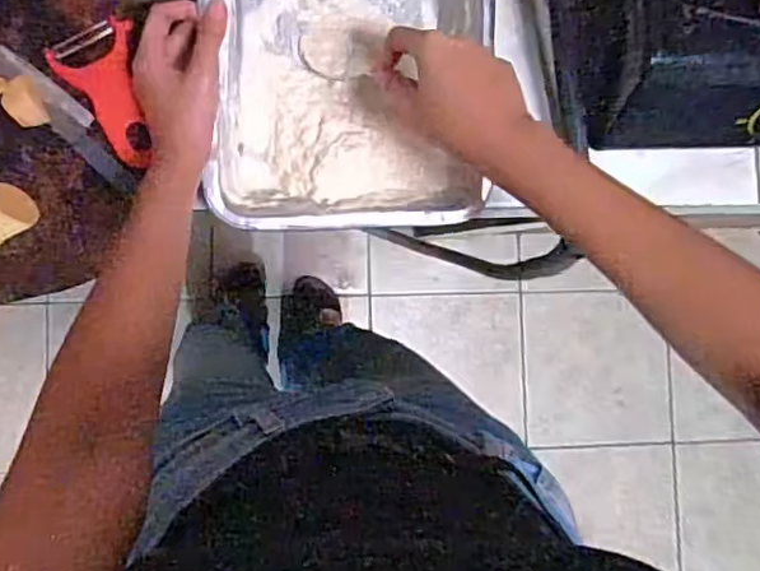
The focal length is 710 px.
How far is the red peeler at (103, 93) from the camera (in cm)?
53.4
